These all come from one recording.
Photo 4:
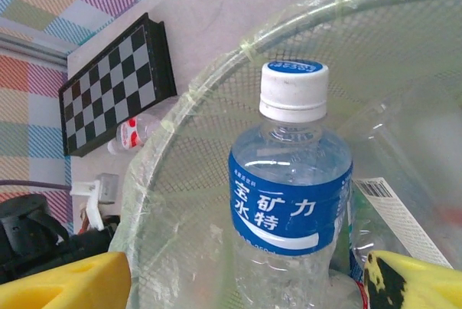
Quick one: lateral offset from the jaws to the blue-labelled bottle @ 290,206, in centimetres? right by 2.1 cm
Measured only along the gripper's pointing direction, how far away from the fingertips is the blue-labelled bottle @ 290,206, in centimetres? 4.5 cm
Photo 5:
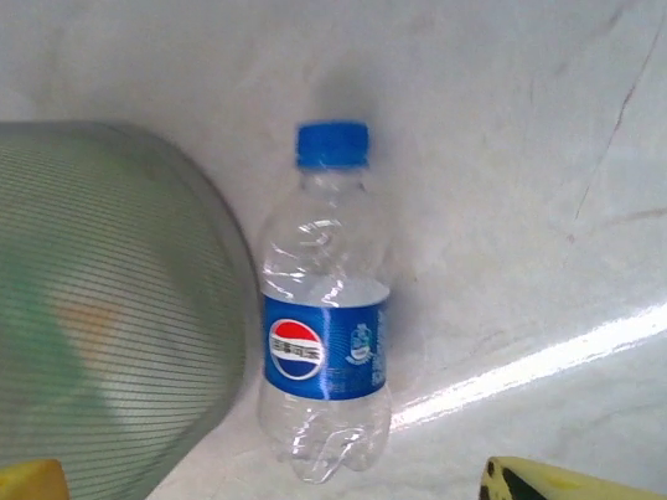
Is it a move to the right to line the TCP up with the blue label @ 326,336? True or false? true
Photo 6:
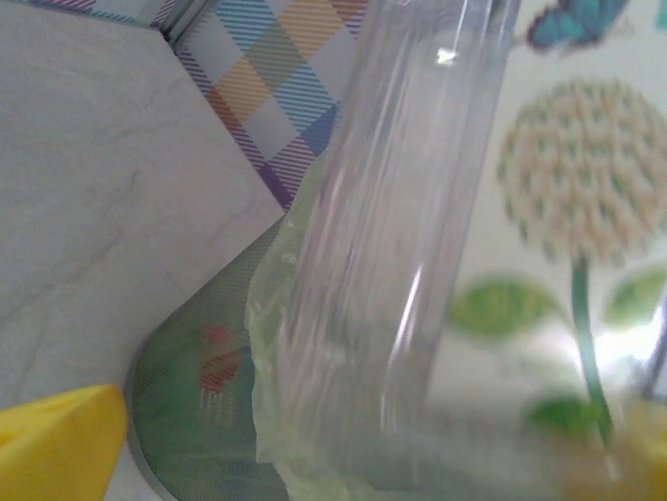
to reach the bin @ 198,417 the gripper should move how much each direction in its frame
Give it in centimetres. left by 9.6 cm, then down by 17.1 cm, then forward by 15.0 cm
